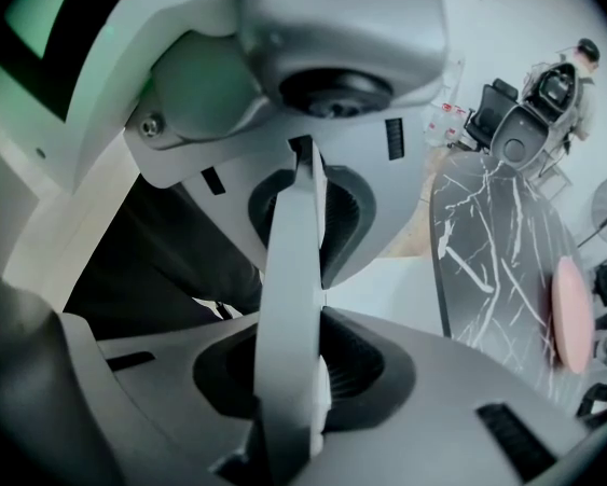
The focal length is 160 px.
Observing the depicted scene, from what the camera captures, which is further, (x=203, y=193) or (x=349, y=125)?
(x=203, y=193)

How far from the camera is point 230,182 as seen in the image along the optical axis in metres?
0.067

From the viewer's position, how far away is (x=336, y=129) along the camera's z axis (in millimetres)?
51

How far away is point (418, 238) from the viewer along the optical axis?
0.944 m

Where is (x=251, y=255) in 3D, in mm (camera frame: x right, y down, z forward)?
(-34, 9, 104)

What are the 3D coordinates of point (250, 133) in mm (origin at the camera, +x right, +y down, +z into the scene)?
(-20, -40, 51)

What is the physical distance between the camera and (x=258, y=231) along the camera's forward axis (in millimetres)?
91

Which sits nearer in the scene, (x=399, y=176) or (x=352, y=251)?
(x=399, y=176)

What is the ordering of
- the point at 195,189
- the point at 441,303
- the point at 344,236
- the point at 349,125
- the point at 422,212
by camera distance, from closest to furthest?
1. the point at 349,125
2. the point at 195,189
3. the point at 344,236
4. the point at 441,303
5. the point at 422,212

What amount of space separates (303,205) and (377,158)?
0.037 meters

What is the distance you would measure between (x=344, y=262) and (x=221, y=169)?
0.288 ft

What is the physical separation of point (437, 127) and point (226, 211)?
244.5 cm

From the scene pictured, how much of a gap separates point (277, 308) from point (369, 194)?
62 mm

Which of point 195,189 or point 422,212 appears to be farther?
point 422,212

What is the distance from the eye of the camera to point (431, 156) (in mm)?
1367

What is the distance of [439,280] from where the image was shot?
172 mm

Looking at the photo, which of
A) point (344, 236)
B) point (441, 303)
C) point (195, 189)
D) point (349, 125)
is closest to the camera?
point (349, 125)

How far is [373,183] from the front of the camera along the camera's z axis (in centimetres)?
6.6

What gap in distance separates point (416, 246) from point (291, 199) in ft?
3.690

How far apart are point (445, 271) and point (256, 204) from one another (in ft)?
0.767

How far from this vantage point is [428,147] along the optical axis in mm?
1463

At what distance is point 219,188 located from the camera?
0.233 ft

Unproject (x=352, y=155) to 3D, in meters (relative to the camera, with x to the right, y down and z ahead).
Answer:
(0.019, -0.034, 0.058)
